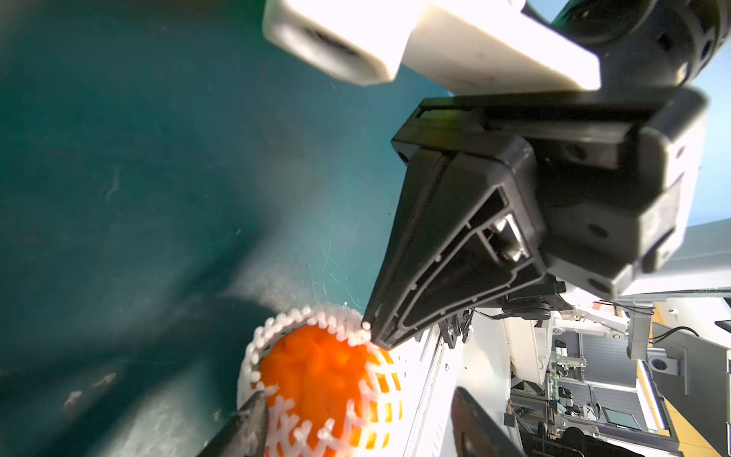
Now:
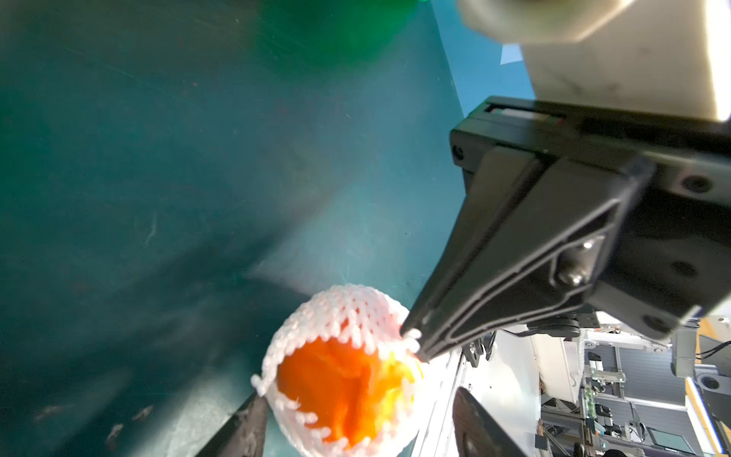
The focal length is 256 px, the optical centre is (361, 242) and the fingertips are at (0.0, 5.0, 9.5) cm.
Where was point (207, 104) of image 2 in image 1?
[179, 53]
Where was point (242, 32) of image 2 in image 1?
out of view
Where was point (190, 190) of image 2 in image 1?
[157, 146]
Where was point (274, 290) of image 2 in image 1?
[251, 260]
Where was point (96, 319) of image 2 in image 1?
[46, 277]
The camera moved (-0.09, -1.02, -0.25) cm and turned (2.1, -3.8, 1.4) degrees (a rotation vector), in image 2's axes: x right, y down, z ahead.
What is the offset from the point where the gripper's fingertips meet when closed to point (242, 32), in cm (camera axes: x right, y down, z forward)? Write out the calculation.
In image 1: out of view, so can't triangulate
Estimated depth ≈ 15.7 cm
Right of the camera ≈ -7.3 cm
Down from the camera ≈ -12.1 cm
From the fingertips = (right, down, depth) - fingertips = (-7.3, -12.1, 15.7) - (0.0, 5.0, 9.5) = (-7.3, -17.1, 6.2) cm
Would closing now pinch that exact spot? no
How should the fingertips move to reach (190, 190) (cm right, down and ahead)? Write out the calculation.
In image 1: (157, 146)
Lens distortion: small, but non-square pixels can throw off triangulation
Estimated depth ≈ 12.4 cm
Right of the camera = (x - centre x) * depth / focal length = (190 - 361) * 12.4 / 256 = -8.3 cm
Down from the camera = (y - centre y) * depth / focal length = (190 - 242) * 12.4 / 256 = -2.5 cm
From the fingertips = (right, down, depth) - fingertips = (-8.3, -2.5, 12.4) - (0.0, 5.0, 9.5) = (-8.3, -7.5, 2.9) cm
Would closing now pinch that exact spot? no
